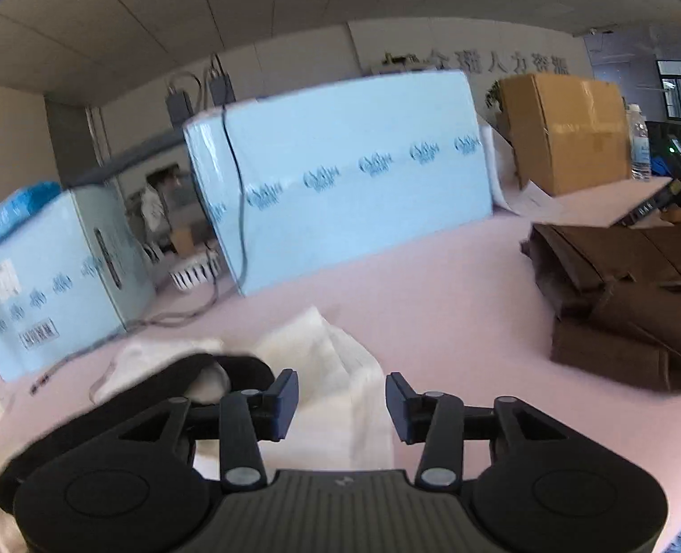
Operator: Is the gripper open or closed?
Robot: Open
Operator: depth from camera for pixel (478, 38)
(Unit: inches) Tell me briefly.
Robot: Roughly 130.4 in.
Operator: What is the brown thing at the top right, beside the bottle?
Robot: A cardboard box
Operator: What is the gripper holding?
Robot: The gripper isn't holding anything.
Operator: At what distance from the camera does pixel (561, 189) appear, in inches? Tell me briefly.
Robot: Estimated at 24.5 in.
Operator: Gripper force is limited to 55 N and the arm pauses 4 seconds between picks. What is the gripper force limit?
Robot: The gripper force limit is 55 N.
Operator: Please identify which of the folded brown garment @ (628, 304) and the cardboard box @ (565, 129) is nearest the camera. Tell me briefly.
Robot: Closer: the folded brown garment
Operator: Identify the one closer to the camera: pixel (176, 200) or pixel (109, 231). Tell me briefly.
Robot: Pixel (109, 231) is the nearer one.
